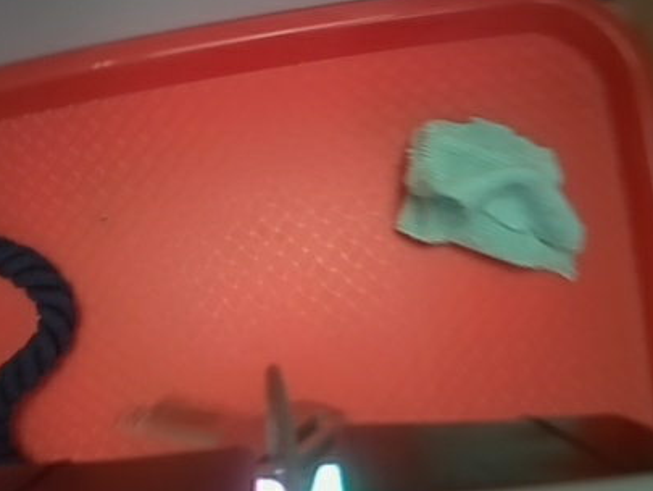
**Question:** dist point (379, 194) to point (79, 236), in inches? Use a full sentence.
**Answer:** The estimated distance from point (79, 236) to point (379, 194) is 5.5 in.

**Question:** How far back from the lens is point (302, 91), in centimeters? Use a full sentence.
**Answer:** The range from the camera to point (302, 91) is 25.4 cm.

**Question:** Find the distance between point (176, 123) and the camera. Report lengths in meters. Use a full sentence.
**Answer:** Point (176, 123) appears at a camera distance of 0.250 m.

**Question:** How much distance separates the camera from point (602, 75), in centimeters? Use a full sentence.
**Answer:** Point (602, 75) has a depth from the camera of 26.1 cm.

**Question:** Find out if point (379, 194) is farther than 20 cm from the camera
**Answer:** yes

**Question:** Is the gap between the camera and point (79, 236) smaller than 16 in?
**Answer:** yes

